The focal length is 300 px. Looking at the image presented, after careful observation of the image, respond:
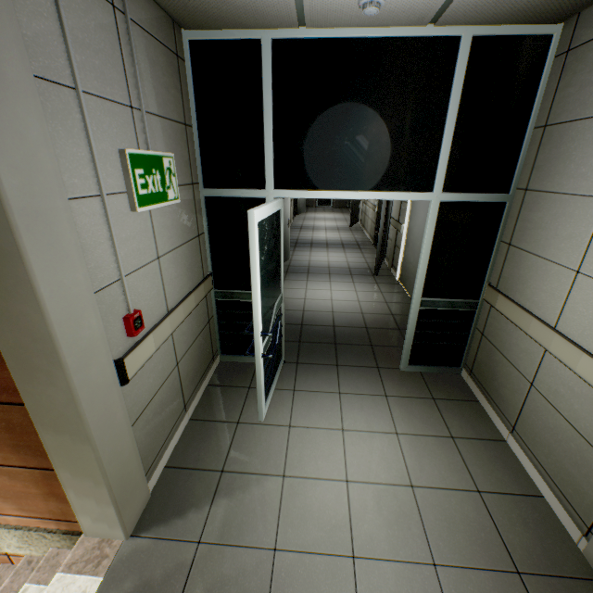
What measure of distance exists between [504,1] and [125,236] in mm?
2921

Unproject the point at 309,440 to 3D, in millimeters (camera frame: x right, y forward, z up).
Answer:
(113, 2680, -1302)

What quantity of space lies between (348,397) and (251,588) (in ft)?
5.88

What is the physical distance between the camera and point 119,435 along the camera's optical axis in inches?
71.4

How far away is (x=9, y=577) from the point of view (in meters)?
2.04

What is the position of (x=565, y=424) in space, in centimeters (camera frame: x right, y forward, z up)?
(191, 210, -91)

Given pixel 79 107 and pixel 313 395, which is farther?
pixel 313 395

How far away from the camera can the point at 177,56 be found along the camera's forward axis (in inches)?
94.9

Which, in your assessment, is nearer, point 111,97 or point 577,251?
point 111,97

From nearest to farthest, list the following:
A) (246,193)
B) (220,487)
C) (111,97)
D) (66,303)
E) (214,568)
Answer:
(66,303), (111,97), (214,568), (220,487), (246,193)

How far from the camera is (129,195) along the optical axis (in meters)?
1.85

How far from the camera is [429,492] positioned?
89.0 inches

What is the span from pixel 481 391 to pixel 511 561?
1.57 m

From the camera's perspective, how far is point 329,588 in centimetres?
174

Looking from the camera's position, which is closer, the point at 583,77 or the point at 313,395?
the point at 583,77

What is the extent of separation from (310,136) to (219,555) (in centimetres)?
328

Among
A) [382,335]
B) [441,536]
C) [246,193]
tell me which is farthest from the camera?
[382,335]

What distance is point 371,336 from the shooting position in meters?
4.35

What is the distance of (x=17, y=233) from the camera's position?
3.78ft

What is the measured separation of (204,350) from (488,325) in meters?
3.03

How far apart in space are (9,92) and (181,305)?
5.46 ft

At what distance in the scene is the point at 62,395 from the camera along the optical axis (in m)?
1.47

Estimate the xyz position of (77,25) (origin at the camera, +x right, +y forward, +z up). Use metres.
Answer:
(-1.06, 1.43, 1.31)
